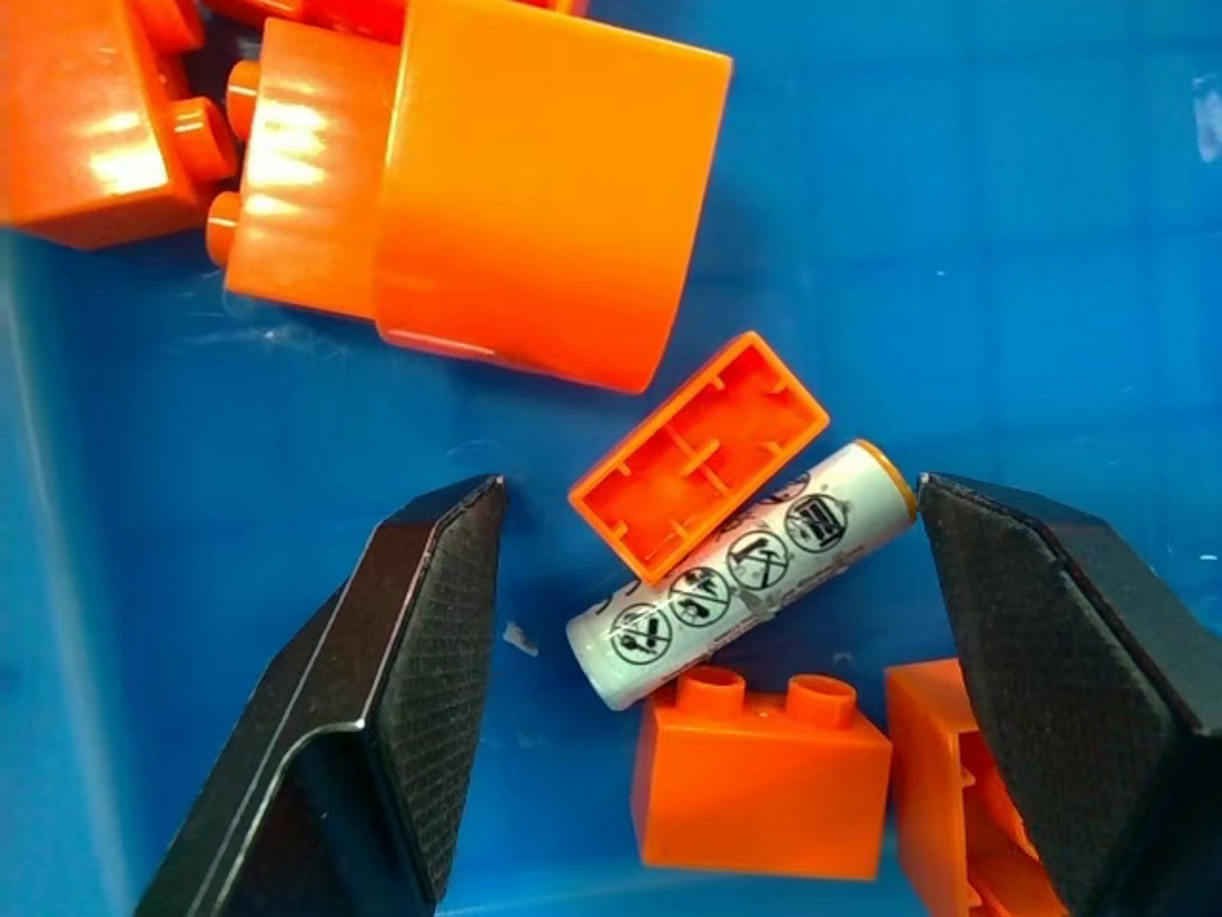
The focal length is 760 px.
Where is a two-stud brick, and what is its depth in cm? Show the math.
Pixel: (766, 776)
Edges: (755, 872), (769, 693)
Span in the image = sqrt((769 - 755)^2 + (872 - 693)^2) = 180 px
Physical span ≈ 2.4 cm
Depth = focal length * physical span / span in the image = 760 * 2.4 / 180 = 10.1 cm
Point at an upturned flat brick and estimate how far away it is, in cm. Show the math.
Pixel: (695, 455)
Edges: (607, 541), (791, 373)
Span in the image = sqrt((791 - 607)^2 + (541 - 373)^2) = 249 px
Physical span ≈ 3.2 cm
Depth = focal length * physical span / span in the image = 760 * 3.2 / 249 = 9.8 cm
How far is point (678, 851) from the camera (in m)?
0.098
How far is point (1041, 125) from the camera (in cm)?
11.0
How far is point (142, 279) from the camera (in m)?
0.095
